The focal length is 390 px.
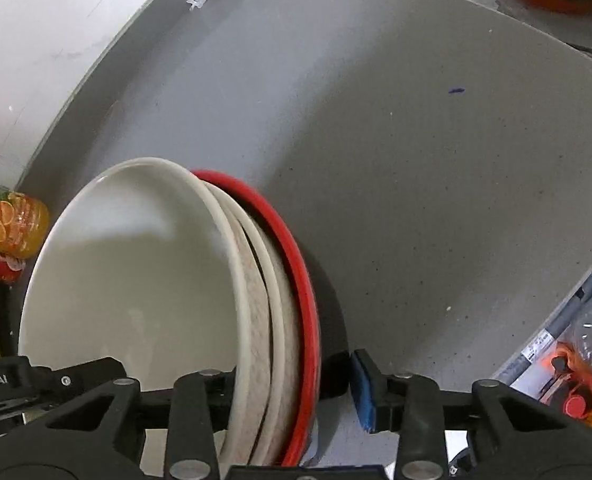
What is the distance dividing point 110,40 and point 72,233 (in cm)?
38.4

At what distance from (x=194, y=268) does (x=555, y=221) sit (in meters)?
0.17

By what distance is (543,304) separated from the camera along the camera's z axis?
0.495 ft

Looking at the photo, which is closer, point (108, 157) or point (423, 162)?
point (423, 162)

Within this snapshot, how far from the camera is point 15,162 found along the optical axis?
1.444 ft

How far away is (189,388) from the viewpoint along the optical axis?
0.283 feet

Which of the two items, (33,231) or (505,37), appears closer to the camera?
(505,37)

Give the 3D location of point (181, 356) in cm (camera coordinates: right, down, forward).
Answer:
(-5.6, 5.6, 18.1)

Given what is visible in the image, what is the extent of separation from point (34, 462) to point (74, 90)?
1.686 ft

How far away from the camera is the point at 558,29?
416 millimetres

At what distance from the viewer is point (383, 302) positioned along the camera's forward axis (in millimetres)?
193

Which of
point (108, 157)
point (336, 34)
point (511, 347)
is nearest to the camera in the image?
point (511, 347)

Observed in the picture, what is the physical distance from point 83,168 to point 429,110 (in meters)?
0.41

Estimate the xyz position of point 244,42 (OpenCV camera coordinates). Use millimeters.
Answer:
(-50, -189, 339)

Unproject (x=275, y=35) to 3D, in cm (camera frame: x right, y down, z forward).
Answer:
(-1.9, -18.2, 31.7)

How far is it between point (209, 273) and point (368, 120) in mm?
136

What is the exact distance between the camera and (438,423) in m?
0.07

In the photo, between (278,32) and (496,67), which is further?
(278,32)

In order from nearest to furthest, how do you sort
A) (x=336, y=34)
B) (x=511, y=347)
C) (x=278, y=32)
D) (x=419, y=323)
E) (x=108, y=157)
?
(x=511, y=347) → (x=419, y=323) → (x=336, y=34) → (x=278, y=32) → (x=108, y=157)

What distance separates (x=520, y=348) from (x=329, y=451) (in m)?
0.10

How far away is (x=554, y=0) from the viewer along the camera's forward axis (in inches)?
16.05

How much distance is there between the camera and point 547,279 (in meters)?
0.15

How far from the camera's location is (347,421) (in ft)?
0.56
